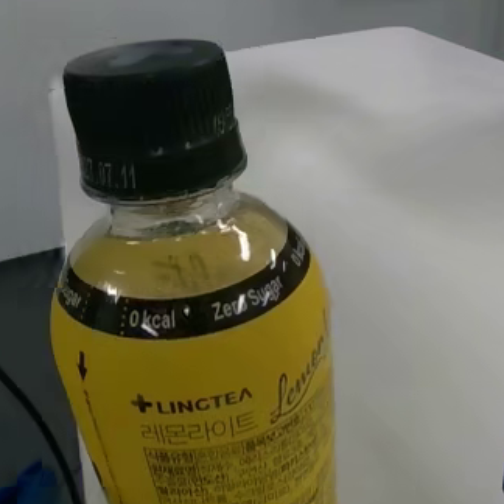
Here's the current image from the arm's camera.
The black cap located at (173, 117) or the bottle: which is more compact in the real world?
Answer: the black cap
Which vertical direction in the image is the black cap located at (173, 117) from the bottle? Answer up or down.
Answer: up
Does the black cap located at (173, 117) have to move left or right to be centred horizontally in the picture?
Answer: right
